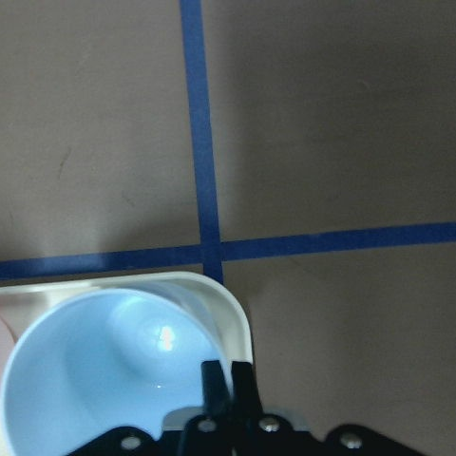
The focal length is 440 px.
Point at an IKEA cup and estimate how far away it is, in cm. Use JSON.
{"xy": [113, 358], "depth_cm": 21.4}
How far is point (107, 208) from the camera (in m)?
0.22
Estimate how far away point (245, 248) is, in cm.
22.2
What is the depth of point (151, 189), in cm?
21.9
